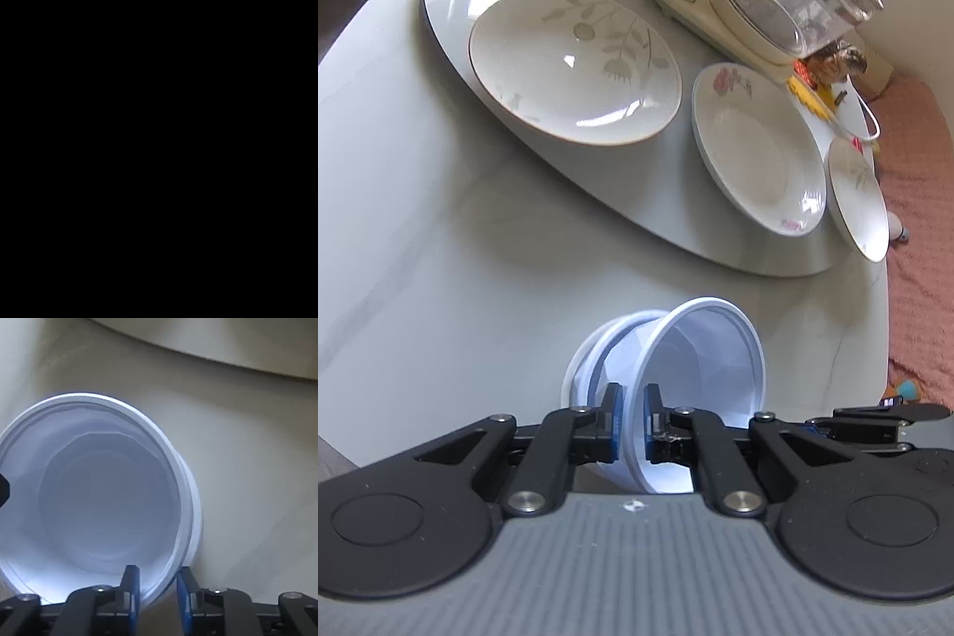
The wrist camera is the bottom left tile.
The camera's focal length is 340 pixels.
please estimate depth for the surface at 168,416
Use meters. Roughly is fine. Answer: The surface at 168,416 sits about 0.26 meters away.
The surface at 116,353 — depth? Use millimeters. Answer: The depth is 278 millimeters.
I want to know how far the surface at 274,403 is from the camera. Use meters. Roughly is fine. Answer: 0.23 meters, roughly.
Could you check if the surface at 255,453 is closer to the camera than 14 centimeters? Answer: No.
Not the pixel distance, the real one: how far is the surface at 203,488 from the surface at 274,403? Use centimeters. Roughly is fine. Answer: Somewhere around 8 centimeters.
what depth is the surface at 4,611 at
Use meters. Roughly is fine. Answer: The camera is 0.08 meters from the surface at 4,611.
